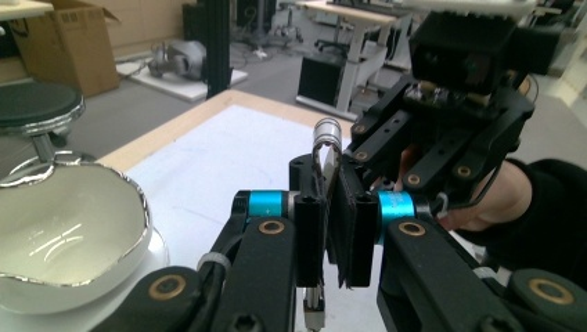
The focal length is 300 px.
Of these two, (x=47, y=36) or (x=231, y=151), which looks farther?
(x=47, y=36)

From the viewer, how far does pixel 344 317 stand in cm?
30.9

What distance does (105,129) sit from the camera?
1708 millimetres

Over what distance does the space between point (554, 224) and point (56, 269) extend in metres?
0.431

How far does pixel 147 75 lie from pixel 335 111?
1487 mm

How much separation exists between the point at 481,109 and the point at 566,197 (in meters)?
0.133

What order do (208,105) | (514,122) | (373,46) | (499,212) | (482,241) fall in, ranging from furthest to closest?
(373,46)
(208,105)
(482,241)
(499,212)
(514,122)

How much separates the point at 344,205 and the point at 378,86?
113.06 inches

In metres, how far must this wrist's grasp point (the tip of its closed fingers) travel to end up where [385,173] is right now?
0.076

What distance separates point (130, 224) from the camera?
302 mm

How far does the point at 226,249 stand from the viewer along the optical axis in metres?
0.070

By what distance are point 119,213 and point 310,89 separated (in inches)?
82.02

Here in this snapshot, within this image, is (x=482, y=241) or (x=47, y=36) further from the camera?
(x=47, y=36)

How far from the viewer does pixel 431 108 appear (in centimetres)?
16.7

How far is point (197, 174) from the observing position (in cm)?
46.7

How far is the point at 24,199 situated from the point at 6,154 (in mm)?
1630

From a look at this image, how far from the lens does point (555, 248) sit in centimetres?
22.5

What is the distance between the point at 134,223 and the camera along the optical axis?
299 mm

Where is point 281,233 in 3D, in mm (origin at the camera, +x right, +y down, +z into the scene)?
(-3, 15, 69)

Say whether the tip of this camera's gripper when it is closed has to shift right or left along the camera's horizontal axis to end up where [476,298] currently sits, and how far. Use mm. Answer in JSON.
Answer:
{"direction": "right", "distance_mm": 21}

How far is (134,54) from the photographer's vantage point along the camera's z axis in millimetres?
2736

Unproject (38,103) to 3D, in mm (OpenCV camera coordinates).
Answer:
(-831, -205, 968)

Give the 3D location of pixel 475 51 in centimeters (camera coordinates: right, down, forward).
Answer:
(8.6, -5.4, 14.2)

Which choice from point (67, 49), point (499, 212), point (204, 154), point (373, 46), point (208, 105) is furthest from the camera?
point (373, 46)

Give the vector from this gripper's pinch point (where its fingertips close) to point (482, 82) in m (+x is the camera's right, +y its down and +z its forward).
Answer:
(0.085, -0.049, 0.036)

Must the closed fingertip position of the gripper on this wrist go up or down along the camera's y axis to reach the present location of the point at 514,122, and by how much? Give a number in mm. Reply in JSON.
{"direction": "up", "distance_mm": 29}

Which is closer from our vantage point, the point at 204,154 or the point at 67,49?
the point at 204,154
